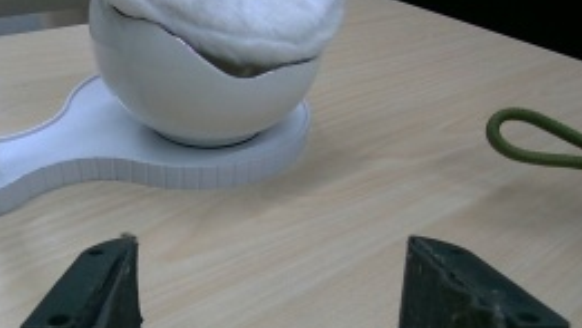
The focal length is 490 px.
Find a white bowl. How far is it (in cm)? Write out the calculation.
Position in the image: (206, 105)
Opposite edges: (96, 57), (289, 111)
Apparent span = sqrt((289 - 96)^2 + (111 - 57)^2) = 200 px
Physical span ≈ 10.8 cm
Depth = focal length * physical span / apparent span = 490 * 10.8 / 200 = 26.5 cm
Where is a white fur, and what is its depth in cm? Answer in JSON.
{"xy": [259, 18], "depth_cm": 23.4}
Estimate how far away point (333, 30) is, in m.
0.260
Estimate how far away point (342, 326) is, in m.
0.209
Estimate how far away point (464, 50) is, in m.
0.510
